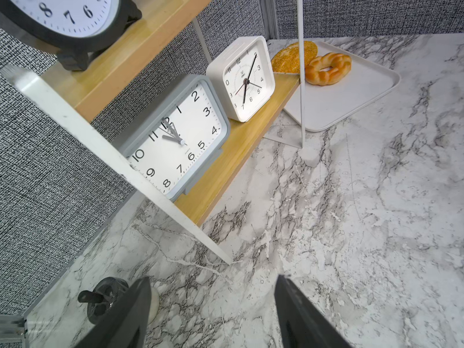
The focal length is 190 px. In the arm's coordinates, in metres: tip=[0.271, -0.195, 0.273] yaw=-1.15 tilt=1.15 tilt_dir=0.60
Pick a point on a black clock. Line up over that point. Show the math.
Black clock: at (74, 18)
Going straight down, the gripper lands at: (274, 319)
Error right in the image ~ -0.079 m
Error up in the image ~ 0.169 m
Image right, in the arm's axes = (cos(yaw), sin(yaw)) = (cos(-1.15), sin(-1.15)) = (0.408, -0.913)
Image up, in the arm's axes = (-sin(yaw), cos(yaw)) = (0.913, 0.408)
Move = error right * image right + error up * image up = -0.079 * (0.408, -0.913) + 0.169 * (0.913, 0.408) = (0.122, 0.141) m
Goal = tip + move = (0.271, -0.195) + (0.122, 0.141) = (0.393, -0.054) m
Distance to move = sqrt(0.122**2 + 0.141**2) = 0.186 m
Lined up before the move (within 0.02 m)? 0.186 >= 0.02, so no
